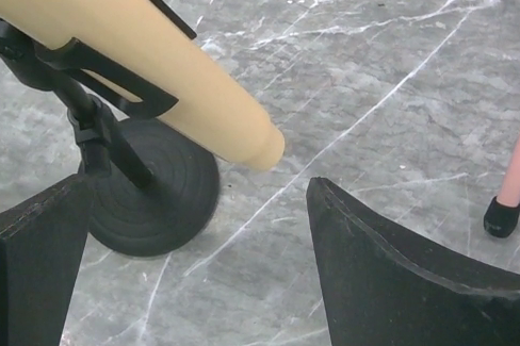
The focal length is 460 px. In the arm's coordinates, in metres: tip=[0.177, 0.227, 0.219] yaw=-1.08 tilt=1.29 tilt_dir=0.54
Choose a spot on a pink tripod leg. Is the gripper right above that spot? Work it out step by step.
Pink tripod leg: pixel (502, 215)
Spot straight below the gripper: (252, 267)
Gap right in the image: about 0.173 m
Gap up in the image: about 0.030 m
Image right, in the arm's axes = (cos(yaw), sin(yaw)) = (cos(-1.08), sin(-1.08)) = (0.471, -0.882)
Image up, in the arm's axes = (-sin(yaw), cos(yaw)) = (0.882, 0.471)
Move = gap right * image right + gap up * image up = 0.173 * (0.471, -0.882) + 0.030 * (0.882, 0.471) = (0.108, -0.138) m
Goal = tip + move = (0.177, 0.227) + (0.108, -0.138) = (0.285, 0.089) m
Length of the move = sqrt(0.108^2 + (-0.138)^2) = 0.175 m
Lined up (within 0.02 m)? 0.175 >= 0.02, so no
